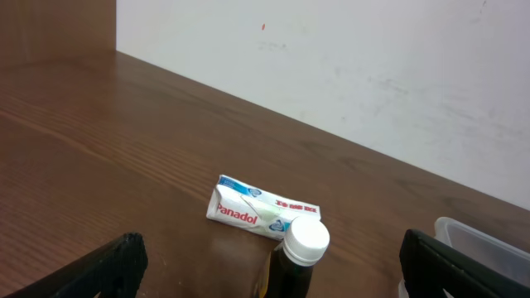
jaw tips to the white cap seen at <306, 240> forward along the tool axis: 66 millimeters
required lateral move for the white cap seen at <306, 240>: right
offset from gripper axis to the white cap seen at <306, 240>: 28 millimeters right and 63 millimeters down
